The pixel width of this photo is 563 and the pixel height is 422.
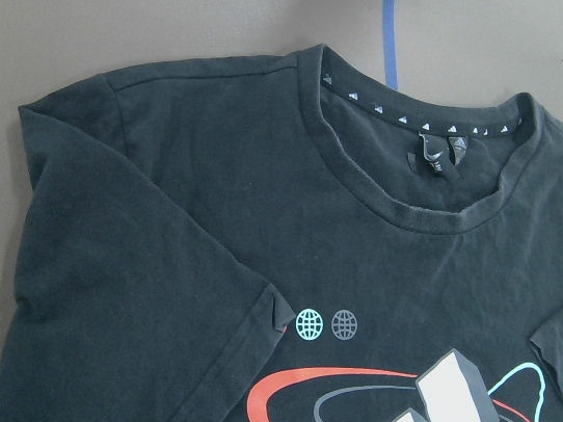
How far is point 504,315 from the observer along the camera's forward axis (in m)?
0.342

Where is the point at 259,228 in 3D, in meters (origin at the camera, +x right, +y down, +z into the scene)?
(-0.013, 0.010, 0.284)

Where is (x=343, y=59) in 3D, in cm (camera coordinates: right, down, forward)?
(4.2, -10.2, 32.7)

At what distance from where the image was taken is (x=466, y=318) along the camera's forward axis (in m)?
0.329

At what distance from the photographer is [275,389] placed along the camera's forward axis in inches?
10.64

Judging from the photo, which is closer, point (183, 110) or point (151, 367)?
point (151, 367)

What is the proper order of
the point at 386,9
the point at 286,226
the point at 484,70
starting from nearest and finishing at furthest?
the point at 286,226 → the point at 386,9 → the point at 484,70

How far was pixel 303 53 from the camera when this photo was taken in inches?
12.23

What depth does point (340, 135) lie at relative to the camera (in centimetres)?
31.7

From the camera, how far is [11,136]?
24.6 centimetres

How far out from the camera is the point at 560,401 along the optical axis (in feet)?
1.137

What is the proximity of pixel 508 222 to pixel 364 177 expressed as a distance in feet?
0.422

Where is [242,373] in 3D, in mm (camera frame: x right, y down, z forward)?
(-21, 88, 262)

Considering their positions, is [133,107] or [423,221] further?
[423,221]

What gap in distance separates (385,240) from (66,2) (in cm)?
23.8

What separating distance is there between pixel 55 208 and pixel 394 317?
208 mm

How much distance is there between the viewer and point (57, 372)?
0.221 metres

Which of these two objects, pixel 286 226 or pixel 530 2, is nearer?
pixel 286 226

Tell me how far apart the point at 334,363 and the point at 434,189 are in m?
0.139

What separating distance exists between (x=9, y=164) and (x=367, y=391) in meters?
0.237

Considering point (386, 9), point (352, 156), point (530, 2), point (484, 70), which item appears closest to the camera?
point (352, 156)

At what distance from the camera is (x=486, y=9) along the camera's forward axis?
0.402m
